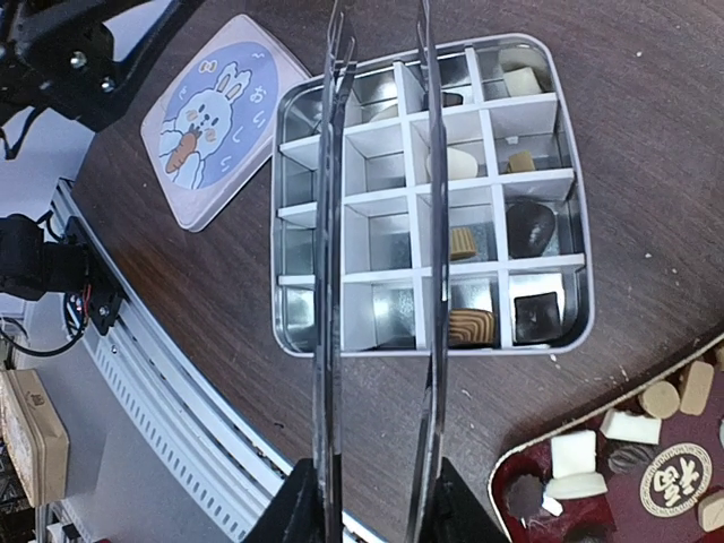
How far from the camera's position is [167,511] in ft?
1.079

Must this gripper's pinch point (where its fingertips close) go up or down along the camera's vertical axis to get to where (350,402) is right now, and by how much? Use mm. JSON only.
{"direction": "down", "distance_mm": 42}

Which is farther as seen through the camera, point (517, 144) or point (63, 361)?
point (63, 361)

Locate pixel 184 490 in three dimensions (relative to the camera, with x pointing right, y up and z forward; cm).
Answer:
(-18.8, -22.8, 31.9)

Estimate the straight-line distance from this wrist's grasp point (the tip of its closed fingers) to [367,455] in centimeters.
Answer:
18.4

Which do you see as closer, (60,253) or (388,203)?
(388,203)

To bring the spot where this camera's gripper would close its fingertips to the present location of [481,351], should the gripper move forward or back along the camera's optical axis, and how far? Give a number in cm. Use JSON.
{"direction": "forward", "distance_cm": 9.0}

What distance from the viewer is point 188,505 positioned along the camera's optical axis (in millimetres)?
317

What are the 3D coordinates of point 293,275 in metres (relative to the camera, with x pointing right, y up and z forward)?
(-0.047, -0.004, 0.240)

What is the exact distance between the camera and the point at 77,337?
1.281 ft

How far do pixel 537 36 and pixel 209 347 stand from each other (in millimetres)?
375

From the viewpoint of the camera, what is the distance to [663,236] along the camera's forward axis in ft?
0.640

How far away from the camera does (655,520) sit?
0.171 m

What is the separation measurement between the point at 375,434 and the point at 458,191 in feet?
0.573

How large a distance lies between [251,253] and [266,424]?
0.467 ft

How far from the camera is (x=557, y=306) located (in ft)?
0.656

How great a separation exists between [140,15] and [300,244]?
0.481 metres

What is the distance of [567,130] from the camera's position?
17.5 centimetres

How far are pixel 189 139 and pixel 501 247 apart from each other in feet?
1.041

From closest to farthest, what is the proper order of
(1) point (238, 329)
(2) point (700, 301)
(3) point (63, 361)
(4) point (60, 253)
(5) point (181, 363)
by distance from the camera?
(2) point (700, 301) < (1) point (238, 329) < (5) point (181, 363) < (4) point (60, 253) < (3) point (63, 361)

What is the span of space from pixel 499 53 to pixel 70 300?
0.577 meters

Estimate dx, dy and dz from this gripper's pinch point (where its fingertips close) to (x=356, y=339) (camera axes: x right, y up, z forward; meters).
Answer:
(-0.008, 0.012, 0.135)

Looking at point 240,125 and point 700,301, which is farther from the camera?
point 240,125

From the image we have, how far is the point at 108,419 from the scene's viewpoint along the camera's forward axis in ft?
1.236

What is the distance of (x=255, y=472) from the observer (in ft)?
0.955

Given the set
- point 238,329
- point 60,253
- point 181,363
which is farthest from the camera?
point 60,253

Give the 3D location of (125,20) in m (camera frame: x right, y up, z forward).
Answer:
(-0.350, 0.357, 0.396)
